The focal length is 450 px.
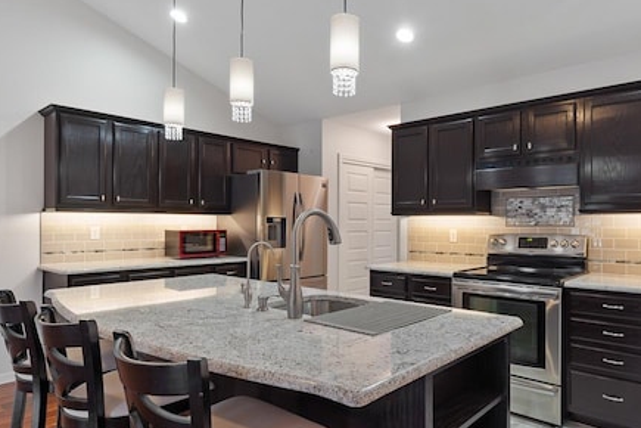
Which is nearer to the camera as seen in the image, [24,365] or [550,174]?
[24,365]

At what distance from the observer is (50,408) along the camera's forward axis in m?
3.29

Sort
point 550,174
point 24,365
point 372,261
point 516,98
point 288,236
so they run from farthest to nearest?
point 372,261, point 288,236, point 516,98, point 550,174, point 24,365

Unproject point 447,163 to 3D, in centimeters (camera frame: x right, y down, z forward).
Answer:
(112, -44, 389)

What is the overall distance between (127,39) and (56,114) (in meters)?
1.22

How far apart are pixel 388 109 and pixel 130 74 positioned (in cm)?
272

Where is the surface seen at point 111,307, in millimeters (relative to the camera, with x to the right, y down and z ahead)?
(-938, 428, 2167)

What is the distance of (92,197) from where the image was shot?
425cm

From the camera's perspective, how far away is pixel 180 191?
480 cm

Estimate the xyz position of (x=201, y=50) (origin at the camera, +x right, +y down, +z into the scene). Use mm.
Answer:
(-1195, -1663, 4843)

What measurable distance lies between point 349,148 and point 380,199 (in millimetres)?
927

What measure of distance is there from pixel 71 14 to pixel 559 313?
4847 mm

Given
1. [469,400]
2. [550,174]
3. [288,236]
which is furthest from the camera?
[288,236]

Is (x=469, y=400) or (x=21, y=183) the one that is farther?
(x=21, y=183)

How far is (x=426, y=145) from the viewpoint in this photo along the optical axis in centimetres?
405

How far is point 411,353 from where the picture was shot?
131 centimetres

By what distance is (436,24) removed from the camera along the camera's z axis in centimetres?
348

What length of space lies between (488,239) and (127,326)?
9.86 feet

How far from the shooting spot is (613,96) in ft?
9.59

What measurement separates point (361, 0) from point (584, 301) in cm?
266

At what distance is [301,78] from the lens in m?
4.86

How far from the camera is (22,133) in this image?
422 cm
